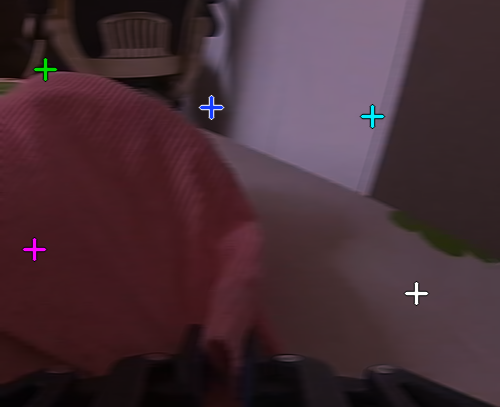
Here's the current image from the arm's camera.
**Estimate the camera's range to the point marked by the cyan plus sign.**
66.4 centimeters

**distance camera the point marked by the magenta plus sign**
12.2 centimeters

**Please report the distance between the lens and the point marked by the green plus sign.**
102.8 centimeters

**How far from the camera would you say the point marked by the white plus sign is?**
23.5 centimeters

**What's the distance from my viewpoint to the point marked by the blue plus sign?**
146.6 centimeters

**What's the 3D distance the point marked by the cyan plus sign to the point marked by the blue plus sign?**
88.2 centimeters

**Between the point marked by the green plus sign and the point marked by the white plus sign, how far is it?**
108.2 centimeters

